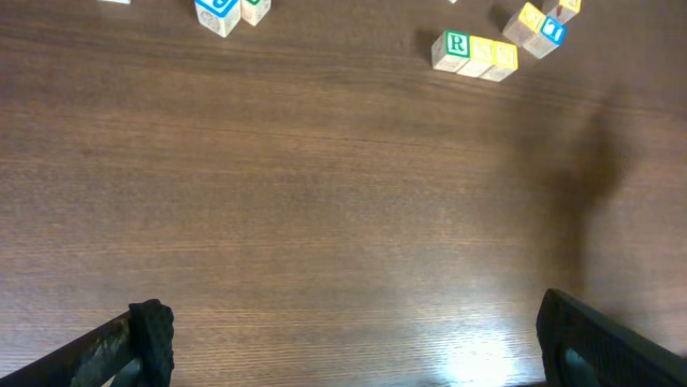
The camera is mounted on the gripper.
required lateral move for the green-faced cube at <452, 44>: Right.
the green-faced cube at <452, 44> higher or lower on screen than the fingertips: Higher.
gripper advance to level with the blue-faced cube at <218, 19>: 28.6 cm.
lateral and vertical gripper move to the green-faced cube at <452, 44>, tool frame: Right by 11.7 cm, up by 5.2 cm.
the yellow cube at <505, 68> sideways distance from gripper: Right by 18.3 cm.
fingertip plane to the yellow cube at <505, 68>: 34.6 cm.
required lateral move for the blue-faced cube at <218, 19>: Left.
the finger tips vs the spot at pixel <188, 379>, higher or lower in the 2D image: Higher.
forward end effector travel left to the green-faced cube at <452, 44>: 33.9 cm.
